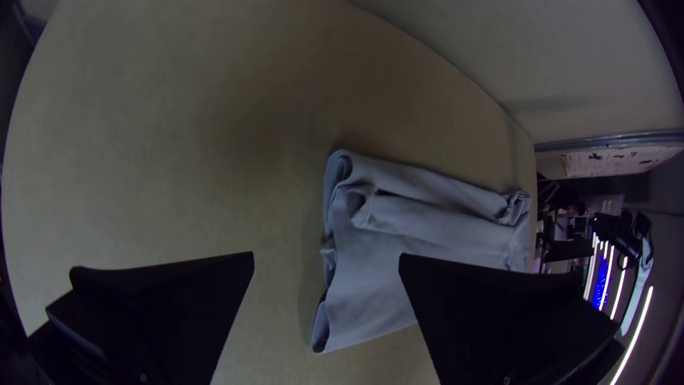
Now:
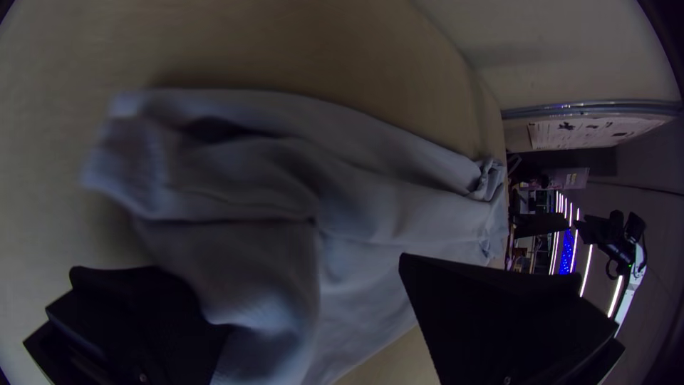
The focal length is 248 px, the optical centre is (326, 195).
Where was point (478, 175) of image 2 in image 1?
[504, 205]
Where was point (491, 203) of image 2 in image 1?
[514, 227]
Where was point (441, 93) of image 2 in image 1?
[479, 143]
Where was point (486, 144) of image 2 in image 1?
[516, 179]
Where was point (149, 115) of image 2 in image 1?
[340, 175]
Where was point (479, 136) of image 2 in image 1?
[510, 173]
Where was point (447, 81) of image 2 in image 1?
[485, 132]
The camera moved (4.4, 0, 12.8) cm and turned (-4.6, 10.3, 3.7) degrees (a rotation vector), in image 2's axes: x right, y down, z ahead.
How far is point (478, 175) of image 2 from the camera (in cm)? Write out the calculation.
Same point in image 1: (504, 205)
Lens distortion: too large to triangulate
Depth by eye ≈ 33.2 cm
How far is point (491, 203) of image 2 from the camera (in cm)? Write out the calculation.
Same point in image 1: (514, 227)
Lens distortion: too large to triangulate
Depth by eye ≈ 34.5 cm
